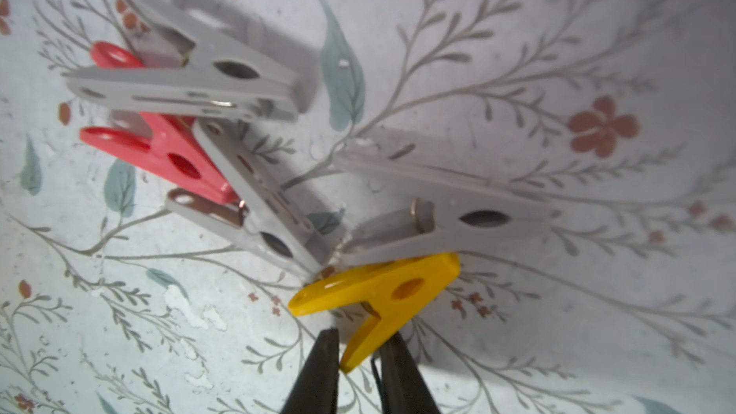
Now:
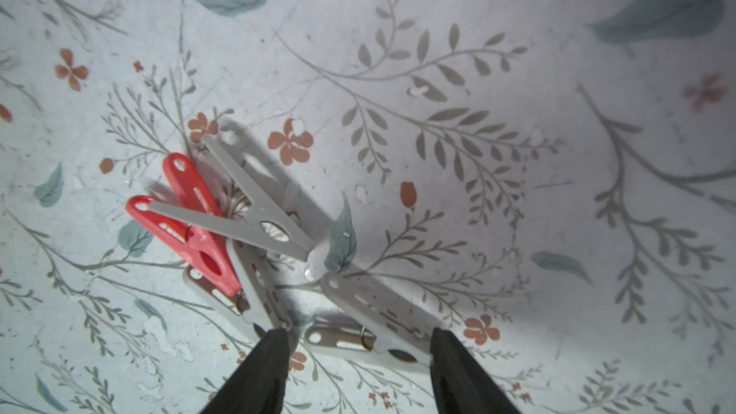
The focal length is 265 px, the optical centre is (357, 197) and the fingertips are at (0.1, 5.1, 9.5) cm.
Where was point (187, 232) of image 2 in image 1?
[149, 138]
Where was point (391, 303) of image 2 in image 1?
[440, 146]
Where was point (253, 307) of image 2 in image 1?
[253, 210]
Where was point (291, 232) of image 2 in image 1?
[259, 67]
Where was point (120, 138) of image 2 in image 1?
[64, 70]
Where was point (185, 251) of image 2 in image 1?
[152, 163]
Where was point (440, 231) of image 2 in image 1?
out of view
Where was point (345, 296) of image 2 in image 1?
[371, 158]
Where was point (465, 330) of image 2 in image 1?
[573, 141]
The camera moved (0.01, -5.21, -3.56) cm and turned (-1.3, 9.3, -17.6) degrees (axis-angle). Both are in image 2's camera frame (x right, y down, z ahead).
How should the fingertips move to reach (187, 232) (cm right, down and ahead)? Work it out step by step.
Match in image 1: (149, 138)
Lens distortion: small
With the camera's turn undone = (149, 138) rotated by (1.3, -9.3, 17.6) degrees = (102, 45)
Disparity in y = 45 - 232 = -187 px
Pixels from centre = 45 - 197 = -152 px
Depth = (focal length * move down - pixels from centre * move ahead) / disparity = (265 * (-5.21) - (-152) * (-3.56)) / (-187) = (-1380.65 - 541.12) / (-187) = -1921.77 / (-187) = 10.3 cm
Right of the camera = (x - centre x) * depth / focal length = (187 - 357) * 10.3 / 265 = -6.6 cm
Down from the camera = (y - centre y) * depth / focal length = (232 - 197) * 10.3 / 265 = 1.4 cm
Offset = (right, down, depth) - fingertips = (-6.6, 1.4, 10.3) - (0.1, 5.1, 9.5) = (-6.7, -3.7, 0.8) cm
Between the fingers? no
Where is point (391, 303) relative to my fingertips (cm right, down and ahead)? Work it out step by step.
Match in image 1: (440, 146)
Lens distortion: small
With the camera's turn undone = (440, 146) rotated by (1.3, -9.3, 17.6) degrees = (407, 162)
Disparity in y = 162 - 303 = -141 px
Pixels from centre = 162 - 197 = -35 px
Depth = (focal length * move down - pixels from centre * move ahead) / disparity = (265 * (-5.21) - (-35) * (-3.56)) / (-141) = (-1380.65 - 124.6) / (-141) = -1505.25 / (-141) = 10.7 cm
Right of the camera ≈ 1.3 cm
Down from the camera ≈ 4.0 cm
Offset = (right, down, depth) - fingertips = (1.3, 4.0, 10.7) - (0.1, 5.1, 9.5) = (1.2, -1.1, 1.2) cm
Between the fingers? maybe
